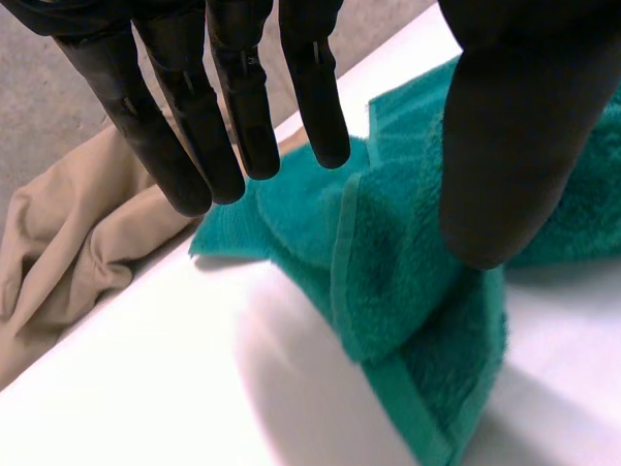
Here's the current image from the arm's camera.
Need the closer of the surface at x=245, y=321 and the surface at x=0, y=140 to the camera. Answer: the surface at x=245, y=321
Need the closer of the surface at x=145, y=239 and the surface at x=347, y=19 to the camera. Answer: the surface at x=145, y=239
Need the closer of the surface at x=158, y=421 and the surface at x=199, y=310 to the camera. Answer: the surface at x=158, y=421
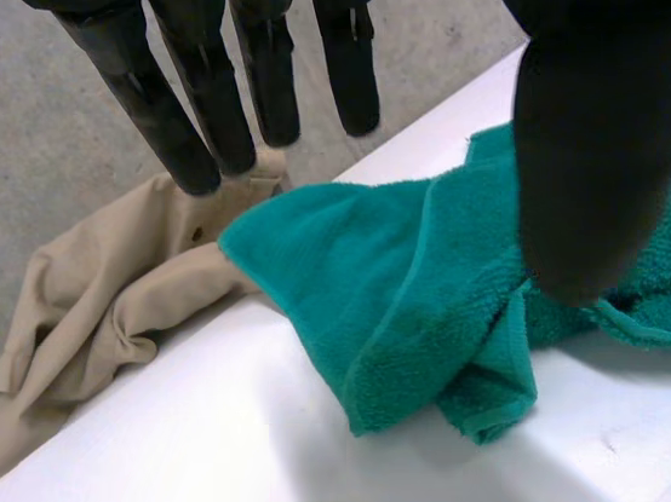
Need the closer of the surface at x=51, y=425 and the surface at x=200, y=415 to the camera. Answer: the surface at x=200, y=415
Need the closer of the surface at x=316, y=74 and the surface at x=101, y=469 to the camera. Answer: the surface at x=101, y=469
Need the closer of the surface at x=365, y=145 and the surface at x=75, y=304 to the camera. Answer: the surface at x=75, y=304
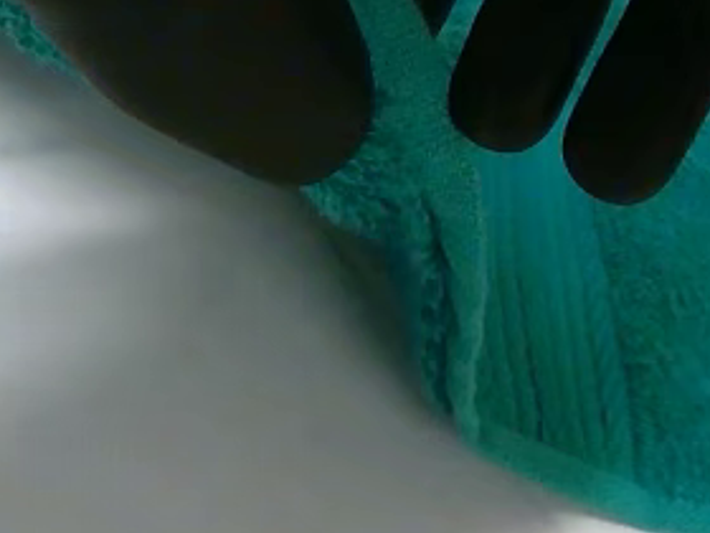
Need the closer of the surface at x=584, y=526 and the surface at x=703, y=359 to the camera. Answer: the surface at x=584, y=526
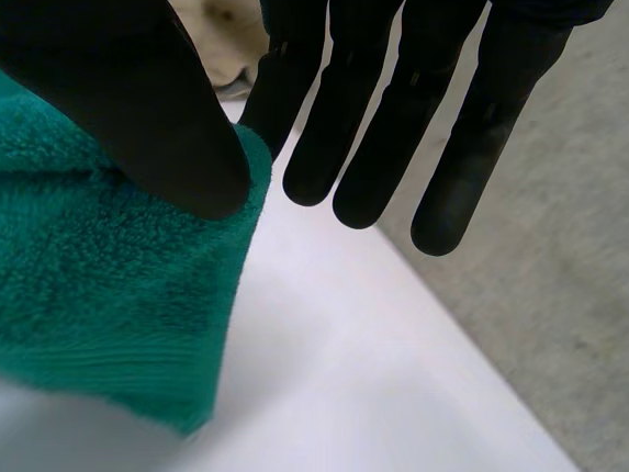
Need the closer of the surface at x=323, y=280 and the surface at x=471, y=262 to the camera. Answer: the surface at x=323, y=280
